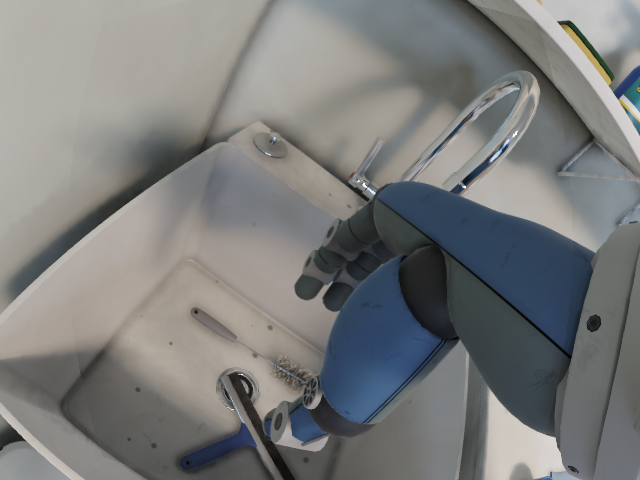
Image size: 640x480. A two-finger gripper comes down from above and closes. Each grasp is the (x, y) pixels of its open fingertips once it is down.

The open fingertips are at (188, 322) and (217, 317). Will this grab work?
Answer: No

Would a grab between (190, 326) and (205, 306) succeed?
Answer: Yes

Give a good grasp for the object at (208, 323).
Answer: [[193, 330], [212, 309]]

